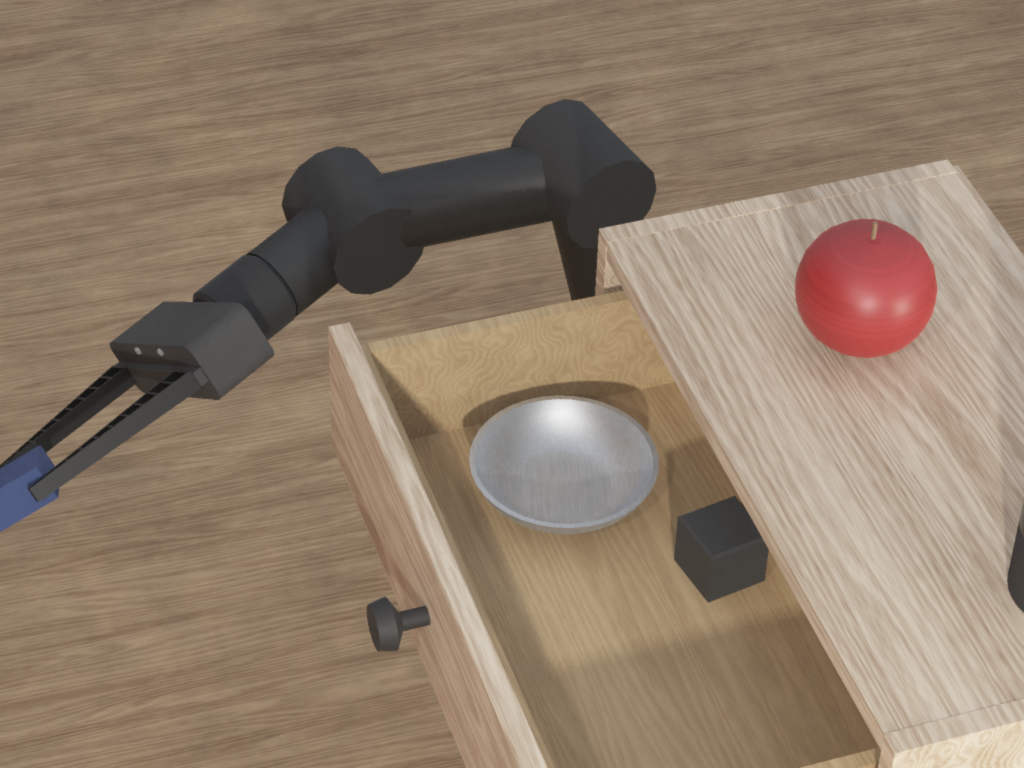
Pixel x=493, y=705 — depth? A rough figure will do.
4 feet
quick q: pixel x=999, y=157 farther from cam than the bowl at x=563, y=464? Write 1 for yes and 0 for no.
1
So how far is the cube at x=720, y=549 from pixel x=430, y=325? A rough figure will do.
3 feet
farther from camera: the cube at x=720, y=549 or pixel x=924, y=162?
pixel x=924, y=162
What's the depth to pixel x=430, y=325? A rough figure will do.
7 feet
